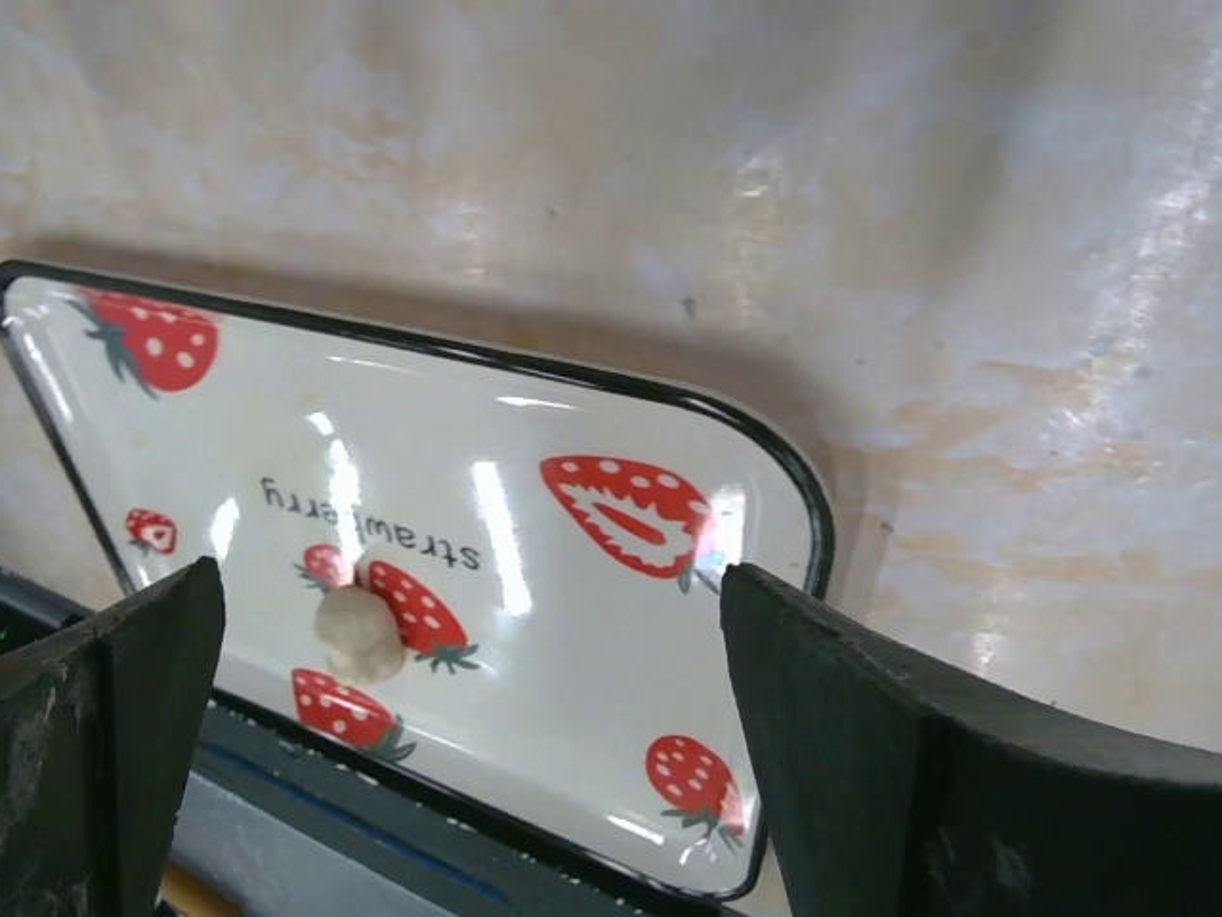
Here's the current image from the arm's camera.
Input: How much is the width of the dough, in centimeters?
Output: 3.1
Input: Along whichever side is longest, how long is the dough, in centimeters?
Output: 4.5
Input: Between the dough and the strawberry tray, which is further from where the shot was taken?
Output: dough
